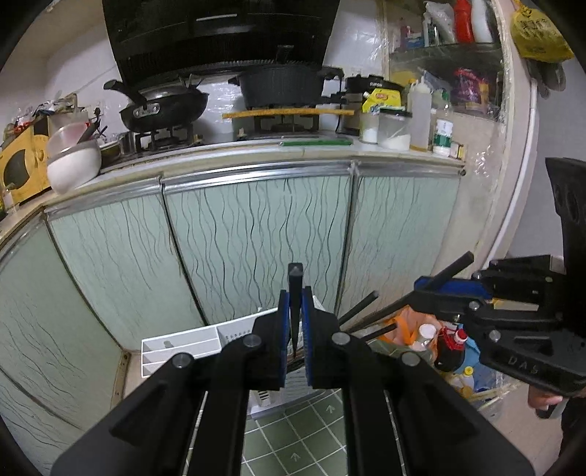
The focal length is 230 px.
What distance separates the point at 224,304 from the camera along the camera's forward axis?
64.4 centimetres

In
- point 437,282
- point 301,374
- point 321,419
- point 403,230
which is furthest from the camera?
point 403,230

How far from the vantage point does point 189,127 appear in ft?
2.072

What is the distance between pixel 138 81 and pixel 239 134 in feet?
2.122

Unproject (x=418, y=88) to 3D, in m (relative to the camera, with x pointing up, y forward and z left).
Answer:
(0.470, 0.486, -0.380)

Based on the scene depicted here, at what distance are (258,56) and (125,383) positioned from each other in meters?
1.469

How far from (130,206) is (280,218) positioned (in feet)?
1.217

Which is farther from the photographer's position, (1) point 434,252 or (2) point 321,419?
(1) point 434,252

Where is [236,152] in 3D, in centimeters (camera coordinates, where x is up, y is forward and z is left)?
(19.6, 44.9, 12.3)

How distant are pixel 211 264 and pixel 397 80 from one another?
3.685 ft

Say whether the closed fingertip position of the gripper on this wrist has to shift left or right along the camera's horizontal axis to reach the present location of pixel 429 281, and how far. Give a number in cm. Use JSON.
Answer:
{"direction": "right", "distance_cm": 9.4}

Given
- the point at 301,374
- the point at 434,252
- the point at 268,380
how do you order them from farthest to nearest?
1. the point at 434,252
2. the point at 301,374
3. the point at 268,380

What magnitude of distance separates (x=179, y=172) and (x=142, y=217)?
14.6 centimetres

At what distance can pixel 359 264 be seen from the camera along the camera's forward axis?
2.134 feet

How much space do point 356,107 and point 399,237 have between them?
0.497 m

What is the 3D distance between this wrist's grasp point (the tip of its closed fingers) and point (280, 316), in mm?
34

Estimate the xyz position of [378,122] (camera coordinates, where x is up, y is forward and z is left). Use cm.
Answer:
(34.8, 55.5, -24.9)

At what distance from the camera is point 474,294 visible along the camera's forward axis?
0.104 metres

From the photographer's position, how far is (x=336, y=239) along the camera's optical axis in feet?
1.966

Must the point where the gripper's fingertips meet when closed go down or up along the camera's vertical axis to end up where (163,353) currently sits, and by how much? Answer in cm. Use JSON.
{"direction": "down", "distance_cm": 9.2}

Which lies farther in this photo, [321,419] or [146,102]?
[146,102]

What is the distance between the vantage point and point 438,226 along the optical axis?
0.662 metres

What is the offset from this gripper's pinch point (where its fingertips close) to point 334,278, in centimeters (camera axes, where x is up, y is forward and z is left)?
(-7.4, 54.4, -12.8)

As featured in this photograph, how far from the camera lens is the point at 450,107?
0.498 metres

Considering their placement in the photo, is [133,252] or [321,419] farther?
[133,252]

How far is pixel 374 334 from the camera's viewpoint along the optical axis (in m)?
0.209

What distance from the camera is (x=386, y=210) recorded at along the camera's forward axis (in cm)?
57.0
